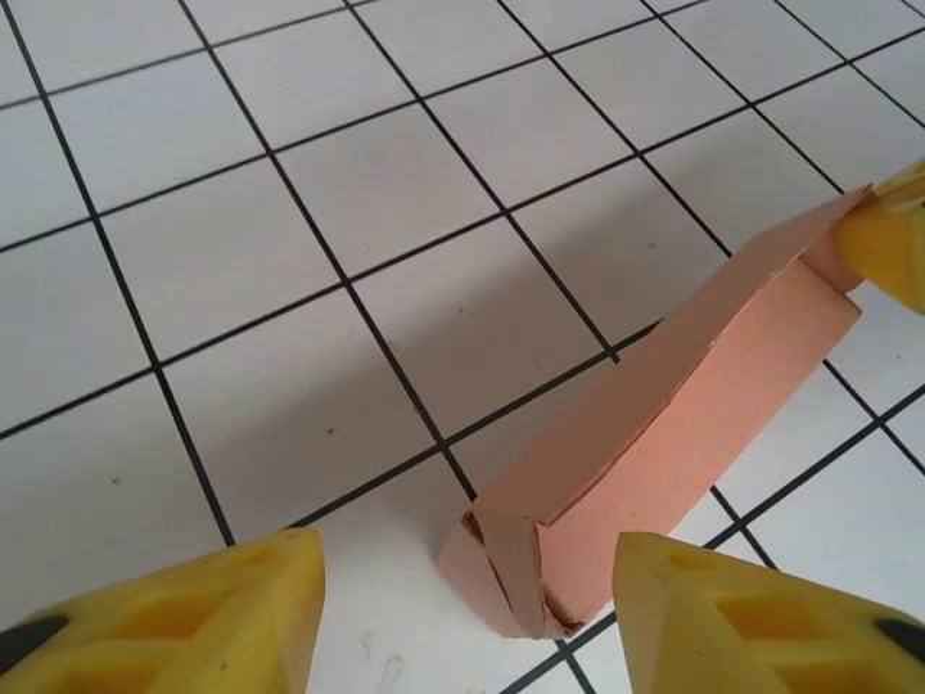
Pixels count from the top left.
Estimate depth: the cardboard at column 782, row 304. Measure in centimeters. 18.5
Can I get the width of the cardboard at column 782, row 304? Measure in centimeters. 4.6
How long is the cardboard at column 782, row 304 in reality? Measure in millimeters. 183
